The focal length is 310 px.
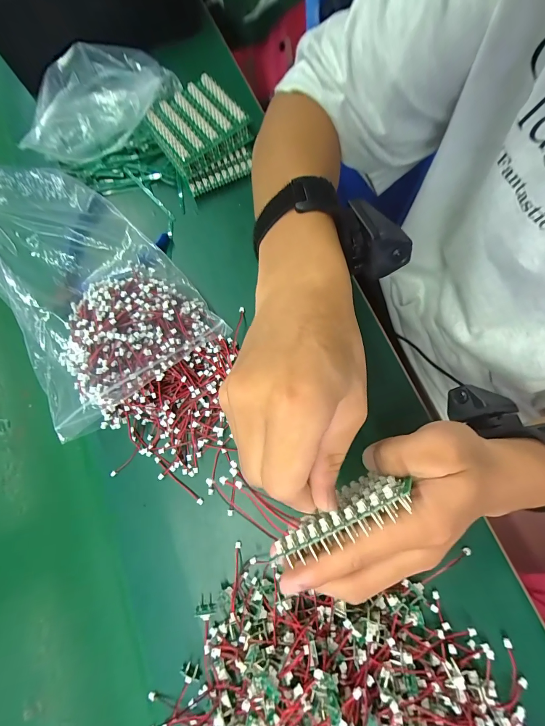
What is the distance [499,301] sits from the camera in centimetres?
27.0

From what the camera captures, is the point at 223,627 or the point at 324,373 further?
the point at 223,627

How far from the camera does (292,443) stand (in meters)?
0.123

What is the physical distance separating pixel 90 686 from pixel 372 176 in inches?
40.47

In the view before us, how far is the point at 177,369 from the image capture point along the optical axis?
278mm

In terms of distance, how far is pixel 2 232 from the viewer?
251 mm

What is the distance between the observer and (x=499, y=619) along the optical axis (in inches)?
9.64

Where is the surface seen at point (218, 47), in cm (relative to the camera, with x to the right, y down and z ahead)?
(-8.9, -51.8, 51.3)

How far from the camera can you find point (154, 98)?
350 mm

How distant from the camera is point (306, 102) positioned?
23.9 cm

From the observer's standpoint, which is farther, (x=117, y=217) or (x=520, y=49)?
(x=117, y=217)

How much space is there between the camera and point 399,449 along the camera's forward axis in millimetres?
164

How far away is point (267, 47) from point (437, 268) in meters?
1.032

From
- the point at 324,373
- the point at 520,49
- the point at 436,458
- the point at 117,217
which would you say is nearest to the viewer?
the point at 324,373

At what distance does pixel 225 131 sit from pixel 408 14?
7.77 inches

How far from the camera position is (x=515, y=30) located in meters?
0.176

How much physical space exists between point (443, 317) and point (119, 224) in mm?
367

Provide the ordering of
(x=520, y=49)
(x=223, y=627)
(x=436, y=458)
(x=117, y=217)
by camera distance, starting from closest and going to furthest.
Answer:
(x=436, y=458), (x=520, y=49), (x=223, y=627), (x=117, y=217)

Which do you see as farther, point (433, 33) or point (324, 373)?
point (433, 33)

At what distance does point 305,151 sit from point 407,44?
97mm

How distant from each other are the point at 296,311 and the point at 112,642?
0.914 m

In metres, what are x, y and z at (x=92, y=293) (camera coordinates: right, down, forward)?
(-0.159, -0.062, 0.277)

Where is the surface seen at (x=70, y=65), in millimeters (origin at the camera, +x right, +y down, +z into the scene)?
(-209, -309, 324)
